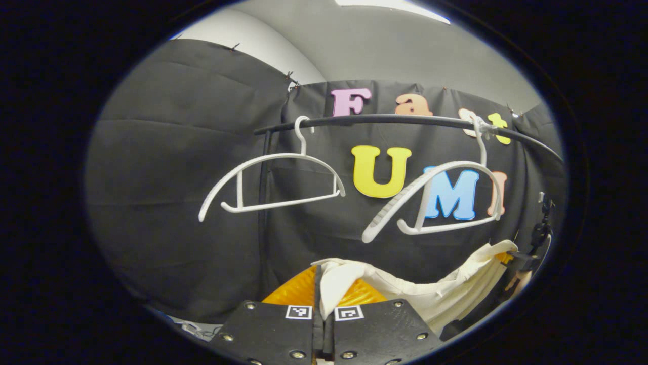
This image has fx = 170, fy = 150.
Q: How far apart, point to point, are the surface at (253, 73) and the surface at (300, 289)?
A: ~131.0 cm
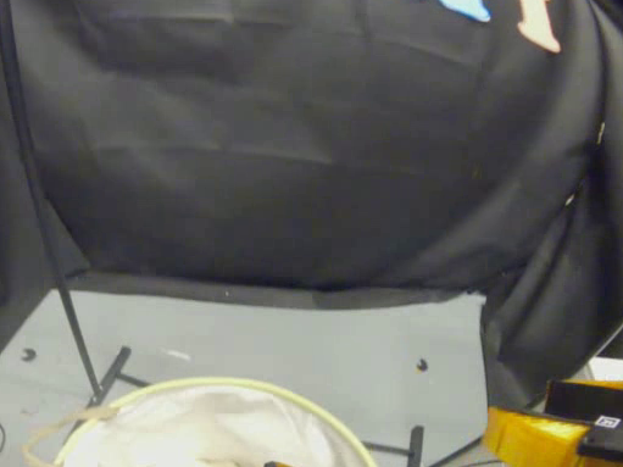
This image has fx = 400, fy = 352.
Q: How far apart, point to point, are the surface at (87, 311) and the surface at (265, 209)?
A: ~65.2 cm
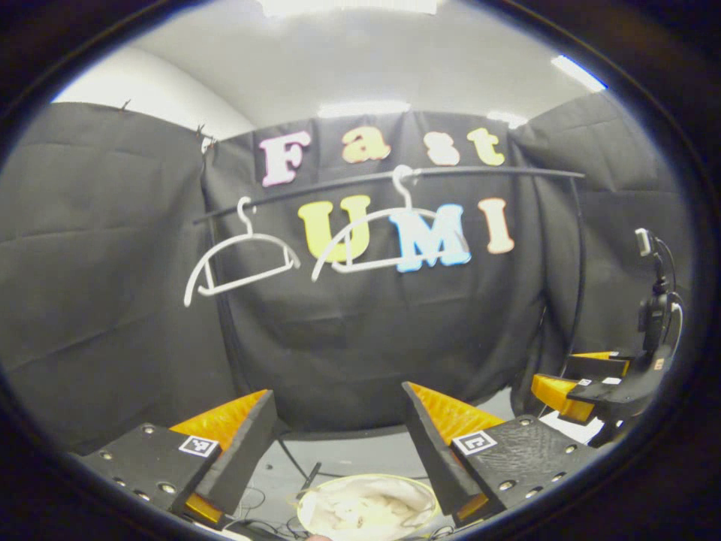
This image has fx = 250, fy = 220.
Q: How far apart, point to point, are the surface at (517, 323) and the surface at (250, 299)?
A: ~149.2 cm
